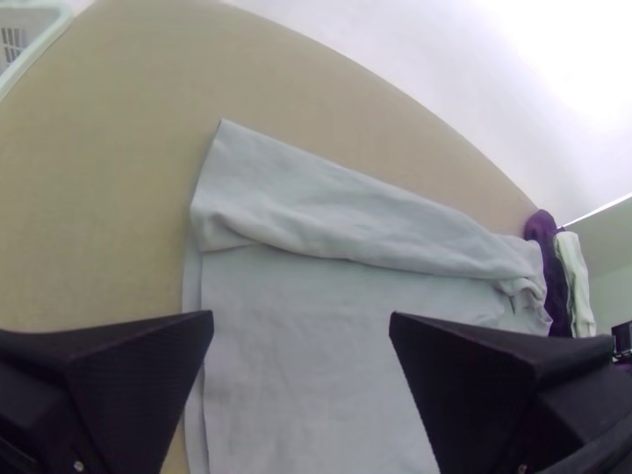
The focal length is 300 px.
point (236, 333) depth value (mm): 211
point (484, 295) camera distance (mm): 391
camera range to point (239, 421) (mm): 189
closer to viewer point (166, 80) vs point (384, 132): point (166, 80)
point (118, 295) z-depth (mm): 177
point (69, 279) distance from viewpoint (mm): 161
